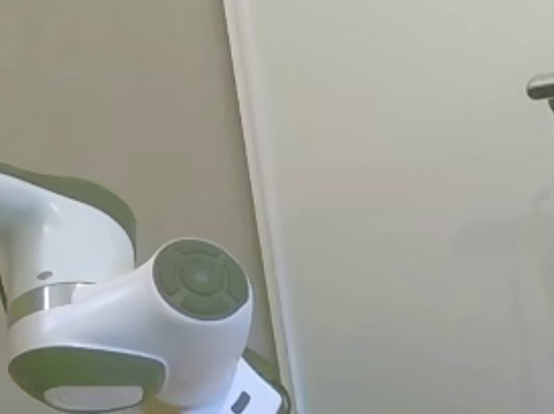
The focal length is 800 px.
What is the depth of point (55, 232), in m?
0.589
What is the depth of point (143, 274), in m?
0.555
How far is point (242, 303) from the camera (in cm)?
56.9
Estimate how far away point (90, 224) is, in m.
0.600
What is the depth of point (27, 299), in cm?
56.7
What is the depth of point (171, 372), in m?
0.596
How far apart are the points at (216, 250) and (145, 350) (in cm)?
8.8
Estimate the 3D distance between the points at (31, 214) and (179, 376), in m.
0.163
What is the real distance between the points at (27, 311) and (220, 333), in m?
0.137
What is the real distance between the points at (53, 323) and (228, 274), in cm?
12.5
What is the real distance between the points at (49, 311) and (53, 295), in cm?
1.3
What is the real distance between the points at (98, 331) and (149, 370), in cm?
4.6
